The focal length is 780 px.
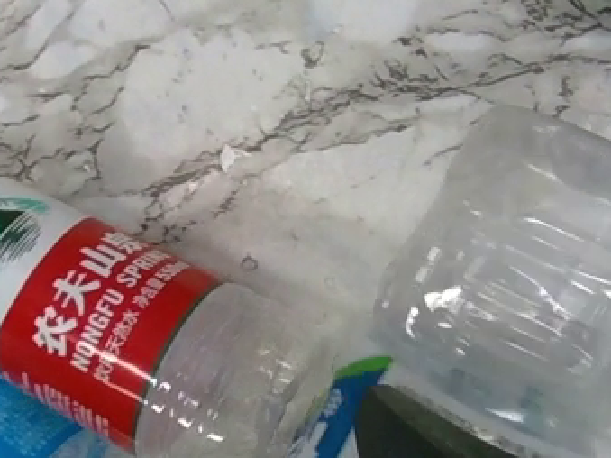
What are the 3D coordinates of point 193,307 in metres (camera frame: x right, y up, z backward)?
(-0.032, -0.023, -0.222)

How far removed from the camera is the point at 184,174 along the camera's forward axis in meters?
0.276

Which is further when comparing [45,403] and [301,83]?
[301,83]

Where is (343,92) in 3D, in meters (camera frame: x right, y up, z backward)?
(0.011, 0.043, -0.262)

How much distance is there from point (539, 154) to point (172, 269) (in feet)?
0.356

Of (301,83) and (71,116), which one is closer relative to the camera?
(301,83)

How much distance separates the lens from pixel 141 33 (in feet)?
0.914

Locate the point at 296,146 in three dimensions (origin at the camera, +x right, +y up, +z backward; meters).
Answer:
(-0.004, 0.027, -0.266)

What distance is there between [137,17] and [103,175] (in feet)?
0.188

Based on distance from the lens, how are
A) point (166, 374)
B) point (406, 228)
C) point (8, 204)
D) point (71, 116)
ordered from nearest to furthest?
point (166, 374) → point (8, 204) → point (406, 228) → point (71, 116)

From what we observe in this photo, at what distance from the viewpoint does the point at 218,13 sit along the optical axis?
27.1cm

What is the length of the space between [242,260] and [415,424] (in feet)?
0.515

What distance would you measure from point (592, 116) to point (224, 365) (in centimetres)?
12.7

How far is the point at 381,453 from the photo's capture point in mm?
134

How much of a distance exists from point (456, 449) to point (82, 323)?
13.9cm

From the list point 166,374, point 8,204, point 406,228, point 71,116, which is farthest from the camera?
point 71,116

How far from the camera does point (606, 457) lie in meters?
0.244

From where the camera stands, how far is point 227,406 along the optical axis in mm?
226

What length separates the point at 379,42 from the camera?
0.848 ft

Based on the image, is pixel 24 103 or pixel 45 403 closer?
pixel 45 403

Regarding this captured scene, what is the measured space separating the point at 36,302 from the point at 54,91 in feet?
0.329

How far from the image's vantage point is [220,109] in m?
0.272

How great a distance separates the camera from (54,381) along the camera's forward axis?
0.221m
